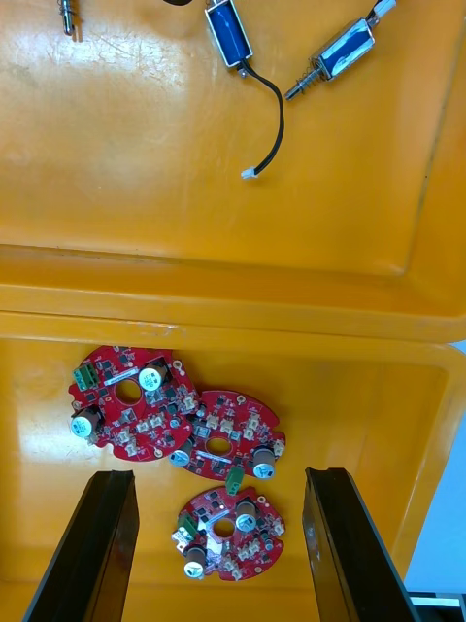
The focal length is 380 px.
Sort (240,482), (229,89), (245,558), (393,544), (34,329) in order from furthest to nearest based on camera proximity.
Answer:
1. (245,558)
2. (240,482)
3. (393,544)
4. (229,89)
5. (34,329)

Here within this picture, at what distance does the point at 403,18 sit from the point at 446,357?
0.19m

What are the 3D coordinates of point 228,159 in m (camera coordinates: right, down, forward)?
(0.003, -0.087, 0.235)

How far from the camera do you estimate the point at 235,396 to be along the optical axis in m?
0.27

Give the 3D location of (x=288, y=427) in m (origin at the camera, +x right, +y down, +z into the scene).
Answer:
(0.050, 0.097, 0.295)

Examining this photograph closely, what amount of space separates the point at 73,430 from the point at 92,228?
138 millimetres

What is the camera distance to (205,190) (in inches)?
9.46

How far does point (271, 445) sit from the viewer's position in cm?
28.5

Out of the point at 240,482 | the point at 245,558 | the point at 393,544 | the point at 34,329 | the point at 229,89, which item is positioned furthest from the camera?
the point at 245,558

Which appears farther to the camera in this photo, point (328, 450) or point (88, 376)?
point (328, 450)

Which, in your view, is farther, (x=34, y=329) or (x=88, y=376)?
(x=88, y=376)

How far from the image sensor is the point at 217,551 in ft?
1.05

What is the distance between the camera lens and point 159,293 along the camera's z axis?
197 millimetres

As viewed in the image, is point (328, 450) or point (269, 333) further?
point (328, 450)

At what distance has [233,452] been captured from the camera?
293 mm

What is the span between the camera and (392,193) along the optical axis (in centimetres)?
24.4

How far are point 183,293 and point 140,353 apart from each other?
85 millimetres

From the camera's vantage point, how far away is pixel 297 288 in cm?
22.4

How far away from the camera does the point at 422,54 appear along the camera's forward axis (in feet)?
0.72

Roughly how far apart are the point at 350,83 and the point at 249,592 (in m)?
0.42

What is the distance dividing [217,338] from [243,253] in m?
0.07

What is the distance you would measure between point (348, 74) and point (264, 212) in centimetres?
9.2

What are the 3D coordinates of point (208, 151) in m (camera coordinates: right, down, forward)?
(-0.009, -0.092, 0.233)
